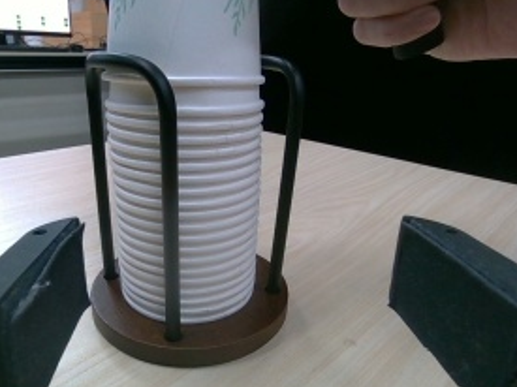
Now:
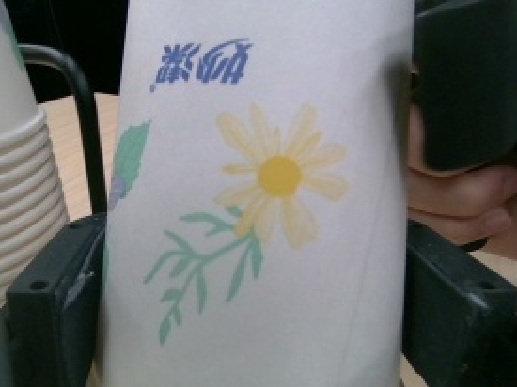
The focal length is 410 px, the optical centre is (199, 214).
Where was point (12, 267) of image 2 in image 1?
[227, 206]
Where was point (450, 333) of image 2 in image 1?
on the gripper
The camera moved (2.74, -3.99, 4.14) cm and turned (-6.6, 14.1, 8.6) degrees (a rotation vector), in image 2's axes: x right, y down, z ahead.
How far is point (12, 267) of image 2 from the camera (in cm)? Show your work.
Same point in image 1: (227, 206)
Lens distortion: small
With the camera's turn undone = (227, 206) rotated by (6.6, -14.1, -8.6) degrees = (120, 161)
Shift in x = 120 - 12 = 108 px
Pixels from centre = 120 - 199 = -79 px
Depth = (focal length * move right - pixels from centre * move ahead) / shift = (410 * 2.74 - (-79) * 4.14) / 108 = (1123.4 - (-327.06)) / 108 = 1450.46 / 108 = 13.4 cm
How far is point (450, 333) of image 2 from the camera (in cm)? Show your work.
Same point in image 1: it moves with the camera, so can't triangulate
Estimated depth: about 6.1 cm
